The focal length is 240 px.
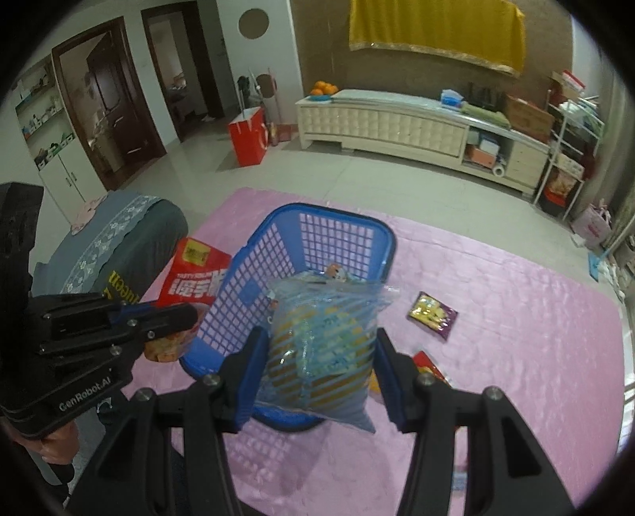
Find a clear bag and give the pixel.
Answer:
(322,345)

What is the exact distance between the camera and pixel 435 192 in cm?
119.6

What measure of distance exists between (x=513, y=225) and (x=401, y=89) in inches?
45.88

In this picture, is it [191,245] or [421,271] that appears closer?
[191,245]

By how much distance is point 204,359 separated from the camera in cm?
24.3

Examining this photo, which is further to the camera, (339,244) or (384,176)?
(384,176)

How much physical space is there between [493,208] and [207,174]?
6.455 feet

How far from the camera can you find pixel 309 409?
0.301ft

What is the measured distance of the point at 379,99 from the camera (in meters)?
1.165

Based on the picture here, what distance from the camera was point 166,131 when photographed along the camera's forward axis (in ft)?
6.837

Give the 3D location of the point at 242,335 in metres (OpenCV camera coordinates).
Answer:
(-0.107, 0.093, 0.324)

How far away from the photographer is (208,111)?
9.041 feet

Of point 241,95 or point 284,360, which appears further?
point 241,95

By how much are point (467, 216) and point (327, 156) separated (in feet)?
3.228

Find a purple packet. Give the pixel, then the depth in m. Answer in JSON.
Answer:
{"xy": [433, 316], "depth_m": 0.331}

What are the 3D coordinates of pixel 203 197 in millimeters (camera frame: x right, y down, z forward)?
(-749, -476, 1418)

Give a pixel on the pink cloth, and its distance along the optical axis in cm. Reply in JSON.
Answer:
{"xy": [516, 318], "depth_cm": 30.9}

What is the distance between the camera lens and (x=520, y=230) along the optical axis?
98.0 centimetres

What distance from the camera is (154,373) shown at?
31.9 cm

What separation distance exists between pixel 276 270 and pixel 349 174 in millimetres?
1174
